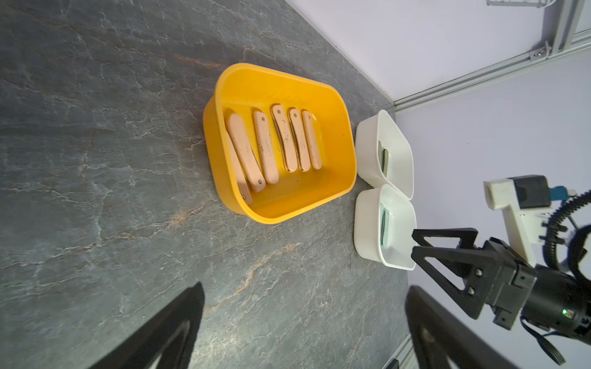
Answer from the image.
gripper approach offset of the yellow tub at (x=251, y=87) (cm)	22.5
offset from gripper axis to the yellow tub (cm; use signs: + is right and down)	-5.9, -6.9
